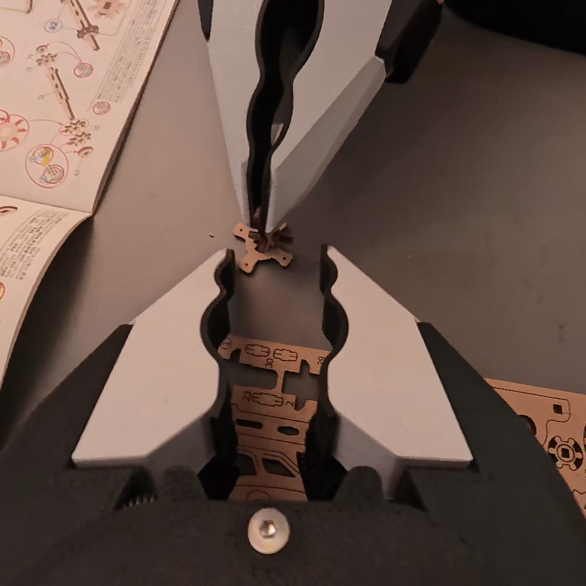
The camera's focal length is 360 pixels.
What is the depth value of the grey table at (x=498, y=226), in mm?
167 mm
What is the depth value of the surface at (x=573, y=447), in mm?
141 mm
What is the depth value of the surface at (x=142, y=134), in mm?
174 mm
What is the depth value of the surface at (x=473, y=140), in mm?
178 mm
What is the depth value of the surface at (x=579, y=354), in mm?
153 mm
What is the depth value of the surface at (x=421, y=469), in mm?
64 mm
